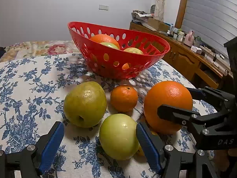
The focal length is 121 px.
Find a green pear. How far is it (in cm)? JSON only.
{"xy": [85, 104], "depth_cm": 13.4}
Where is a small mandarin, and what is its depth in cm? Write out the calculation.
Position in the image: (124, 98)
Edges: (110, 95), (137, 102)
Size in pixels = sqrt((137 - 110)^2 + (102 - 95)^2) = 28 px
Actual size: about 4.5 cm
Depth = focal length * actual size / size in pixels = 121 * 4.5 / 28 = 19.4 cm
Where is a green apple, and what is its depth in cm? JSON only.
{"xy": [118, 136], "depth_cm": 11.4}
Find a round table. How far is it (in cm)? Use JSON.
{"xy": [3, 107], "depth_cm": 15.9}
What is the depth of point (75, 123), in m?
0.142
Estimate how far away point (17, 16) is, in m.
1.281
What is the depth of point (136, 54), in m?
0.175
